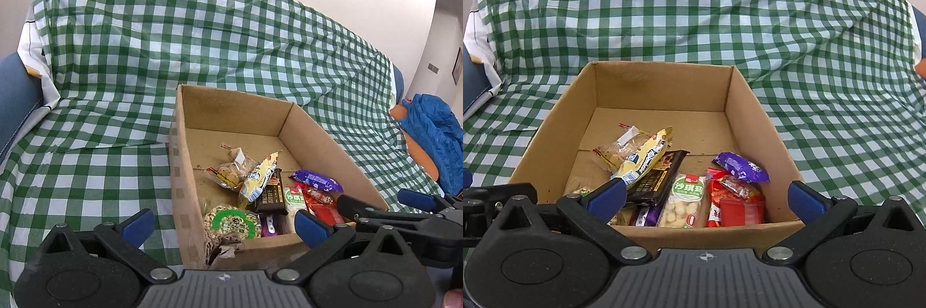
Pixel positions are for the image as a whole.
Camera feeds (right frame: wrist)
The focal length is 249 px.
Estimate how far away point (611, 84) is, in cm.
43.6
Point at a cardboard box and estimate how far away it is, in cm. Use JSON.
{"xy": [744, 106], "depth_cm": 38.5}
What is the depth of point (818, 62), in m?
0.70
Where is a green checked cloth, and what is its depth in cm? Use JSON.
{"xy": [825, 60], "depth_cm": 70.7}
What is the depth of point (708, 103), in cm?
48.4
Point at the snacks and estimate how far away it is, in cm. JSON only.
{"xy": [683, 182], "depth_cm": 29.3}
